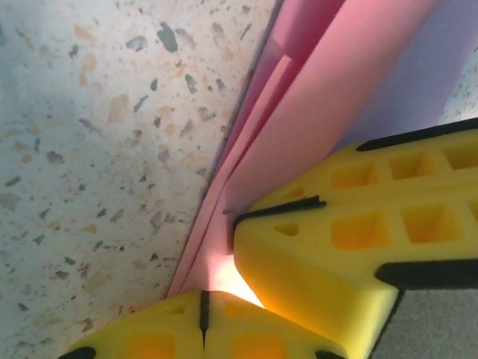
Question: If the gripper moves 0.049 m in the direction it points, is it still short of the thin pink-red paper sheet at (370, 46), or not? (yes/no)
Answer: No.

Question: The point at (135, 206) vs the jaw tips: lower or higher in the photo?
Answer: The point at (135, 206) is higher in the photo.

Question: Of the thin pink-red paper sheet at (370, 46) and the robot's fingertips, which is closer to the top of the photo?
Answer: The thin pink-red paper sheet at (370, 46) is closer to the top edge than the robot's fingertips.

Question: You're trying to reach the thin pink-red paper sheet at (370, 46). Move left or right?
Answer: It's right for the thin pink-red paper sheet at (370, 46).

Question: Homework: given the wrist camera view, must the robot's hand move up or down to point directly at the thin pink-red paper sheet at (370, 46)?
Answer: That's a move up.

